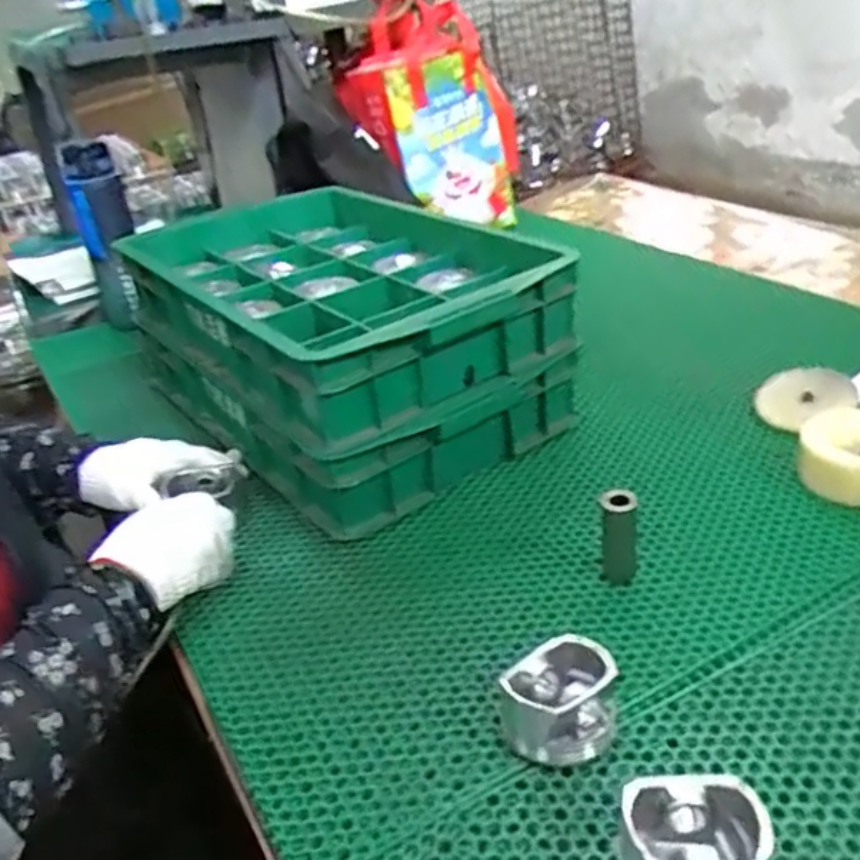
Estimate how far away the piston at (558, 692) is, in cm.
56.6
